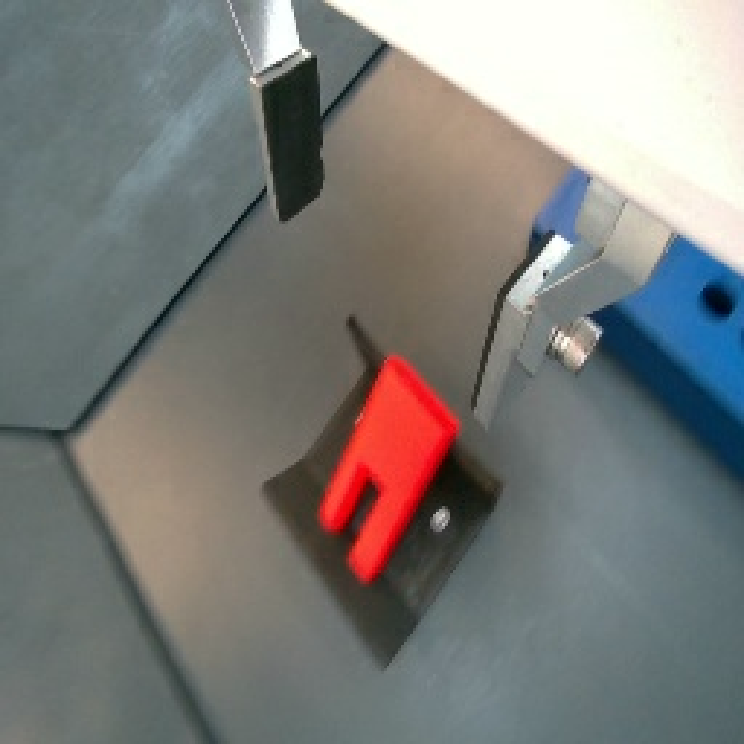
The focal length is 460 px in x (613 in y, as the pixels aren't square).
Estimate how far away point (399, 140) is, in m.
0.402
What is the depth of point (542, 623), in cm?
28.8
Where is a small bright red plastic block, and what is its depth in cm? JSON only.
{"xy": [405, 431], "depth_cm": 26.3}
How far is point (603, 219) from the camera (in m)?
0.092
